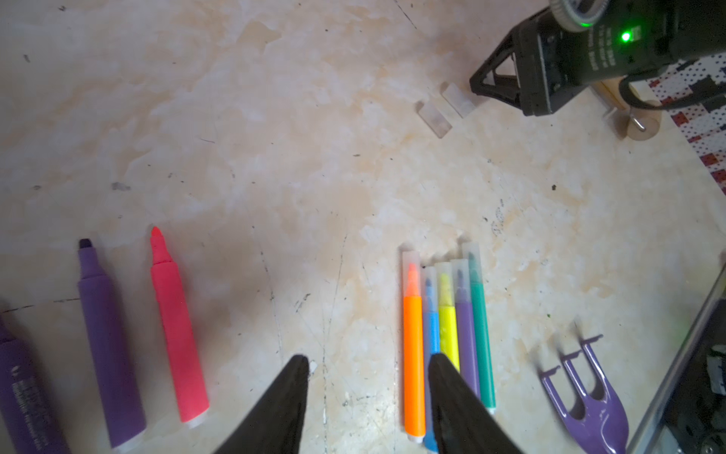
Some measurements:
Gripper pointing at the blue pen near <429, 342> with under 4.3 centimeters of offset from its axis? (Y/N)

N.

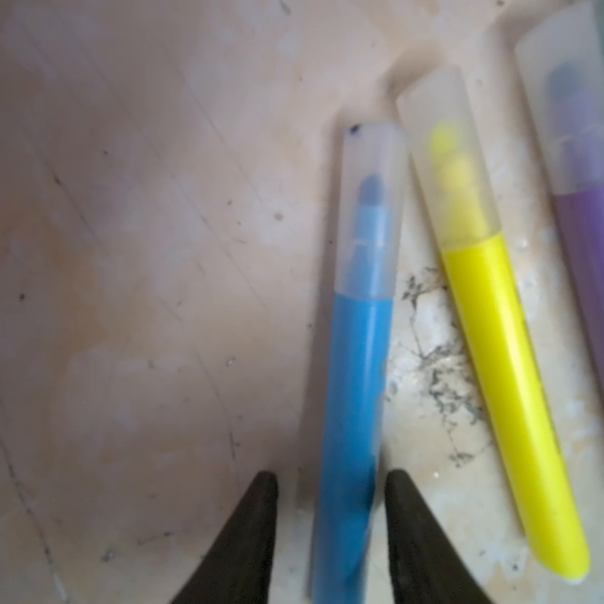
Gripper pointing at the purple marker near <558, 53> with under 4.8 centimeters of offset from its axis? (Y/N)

N.

